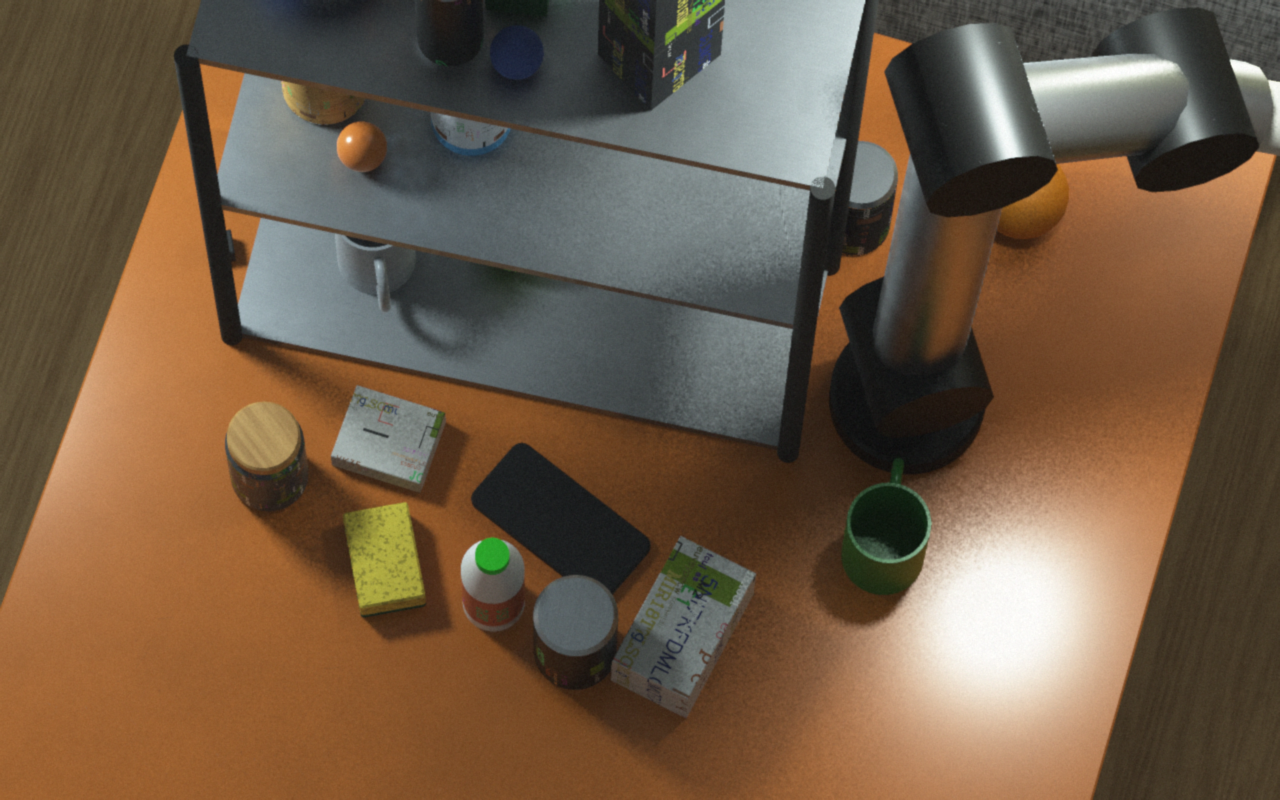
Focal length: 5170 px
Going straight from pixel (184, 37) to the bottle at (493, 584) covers 5 feet.
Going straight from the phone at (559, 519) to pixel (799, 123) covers 2 feet.
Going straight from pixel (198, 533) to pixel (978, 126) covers 3 feet.
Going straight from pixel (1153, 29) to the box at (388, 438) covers 3 feet.
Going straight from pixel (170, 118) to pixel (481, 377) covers 4 feet.
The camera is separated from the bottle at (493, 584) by 15 feet.
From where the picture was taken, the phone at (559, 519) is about 15 feet away.
